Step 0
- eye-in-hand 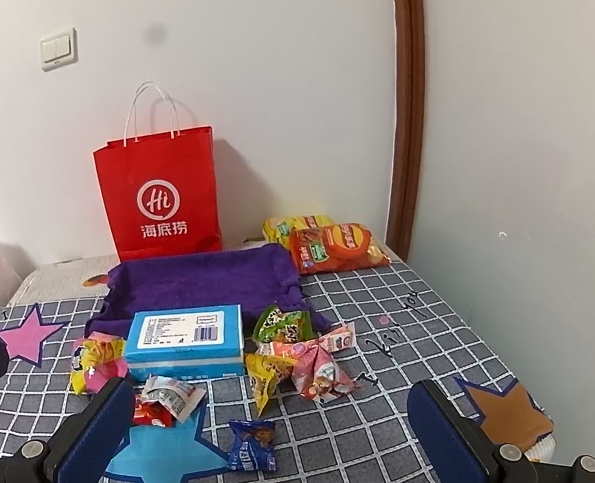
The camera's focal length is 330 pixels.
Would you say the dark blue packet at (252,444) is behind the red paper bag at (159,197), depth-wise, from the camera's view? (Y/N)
N
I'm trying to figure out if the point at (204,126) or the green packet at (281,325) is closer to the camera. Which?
The green packet at (281,325)
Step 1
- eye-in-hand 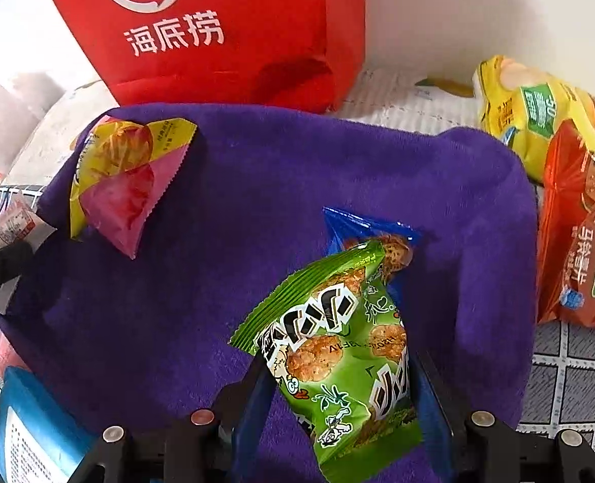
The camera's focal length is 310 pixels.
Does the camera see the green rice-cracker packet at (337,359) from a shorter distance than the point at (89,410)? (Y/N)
Y
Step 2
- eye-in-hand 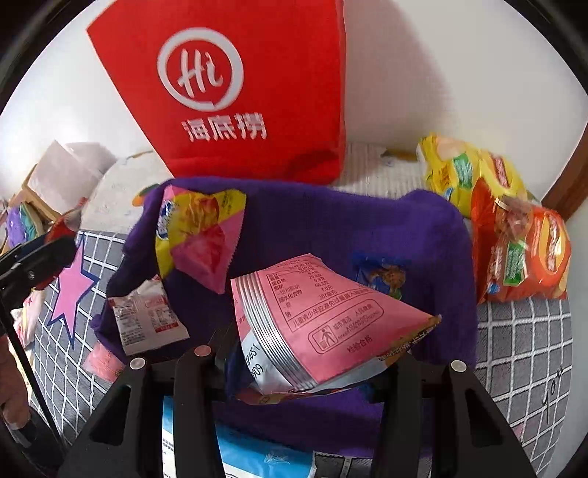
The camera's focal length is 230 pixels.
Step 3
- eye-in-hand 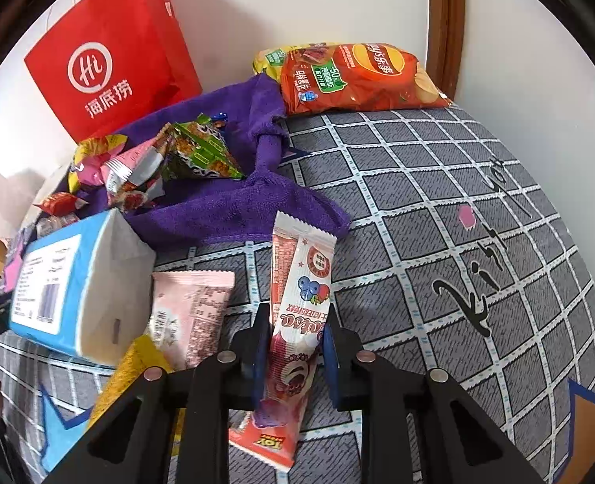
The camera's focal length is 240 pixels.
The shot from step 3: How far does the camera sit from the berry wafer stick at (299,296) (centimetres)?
9.8 cm
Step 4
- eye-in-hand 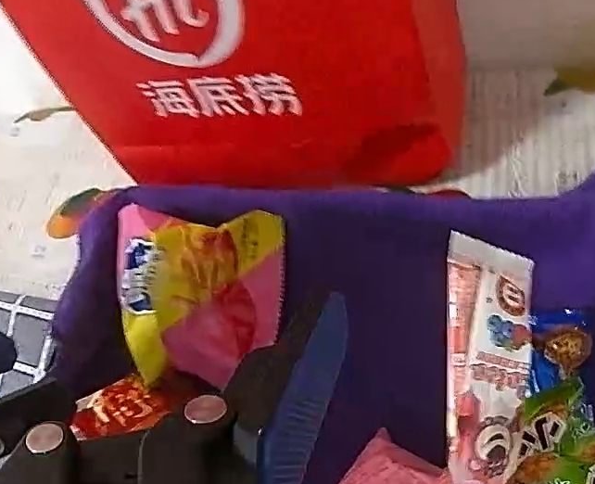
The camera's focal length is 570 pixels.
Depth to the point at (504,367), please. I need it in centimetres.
16.7 cm
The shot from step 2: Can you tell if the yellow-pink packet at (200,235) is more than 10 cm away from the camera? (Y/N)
Y
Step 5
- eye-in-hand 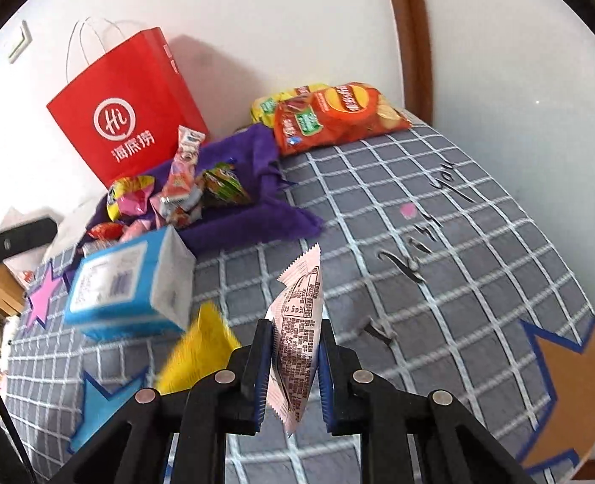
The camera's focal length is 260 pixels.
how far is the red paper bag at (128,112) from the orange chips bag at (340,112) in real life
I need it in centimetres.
34.3 cm
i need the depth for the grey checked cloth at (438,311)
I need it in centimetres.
17.3 cm
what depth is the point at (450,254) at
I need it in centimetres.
20.2 cm
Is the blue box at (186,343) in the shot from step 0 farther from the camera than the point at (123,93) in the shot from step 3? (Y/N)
Y
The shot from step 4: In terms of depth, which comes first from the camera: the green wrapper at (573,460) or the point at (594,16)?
The green wrapper at (573,460)
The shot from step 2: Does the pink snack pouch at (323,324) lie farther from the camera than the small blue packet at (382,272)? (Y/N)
N
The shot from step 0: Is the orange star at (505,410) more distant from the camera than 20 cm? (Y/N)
Y
